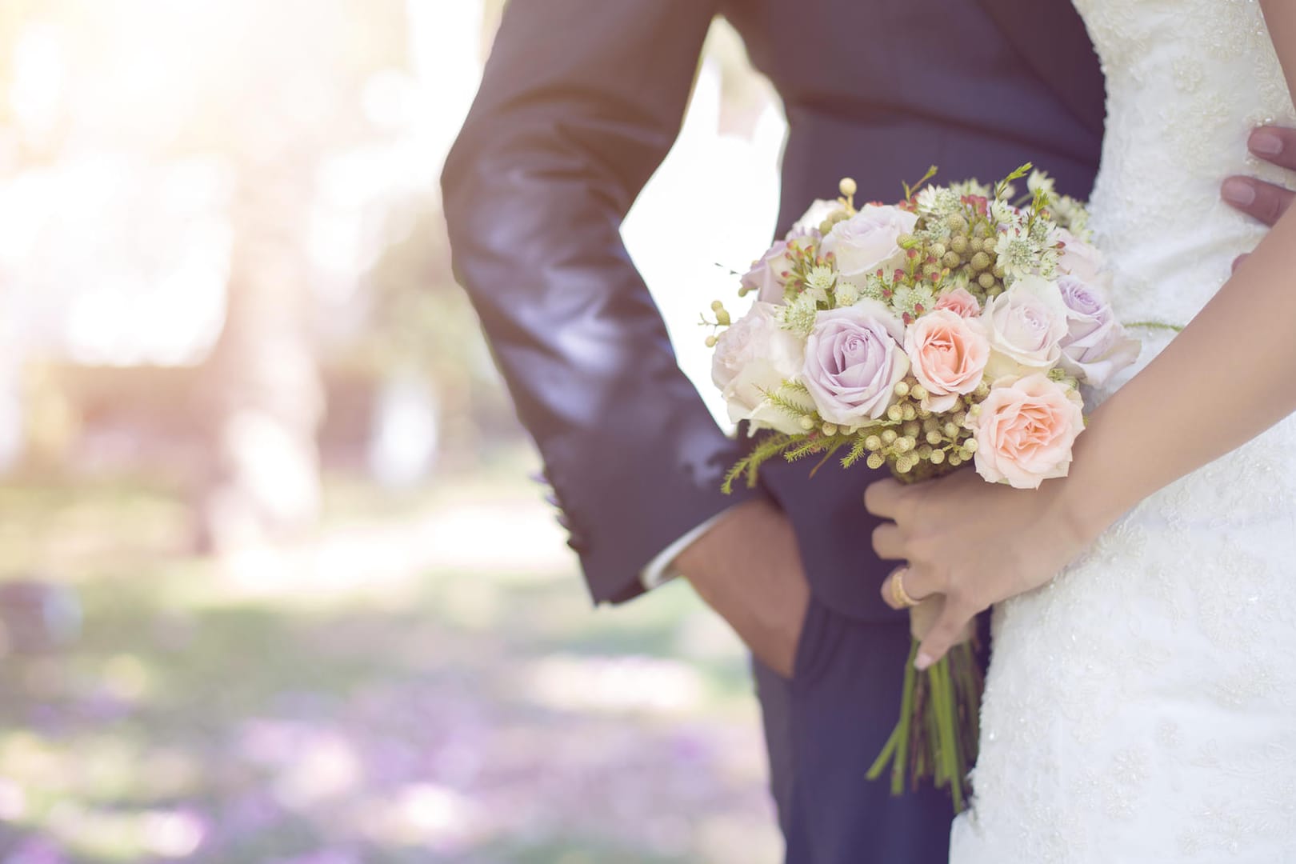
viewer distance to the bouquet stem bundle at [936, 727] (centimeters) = 88.6
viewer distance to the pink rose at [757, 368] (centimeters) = 80.6
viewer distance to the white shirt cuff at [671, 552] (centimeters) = 92.6
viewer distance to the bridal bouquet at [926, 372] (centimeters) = 75.5
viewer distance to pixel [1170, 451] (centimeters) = 74.7
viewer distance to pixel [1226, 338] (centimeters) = 73.0
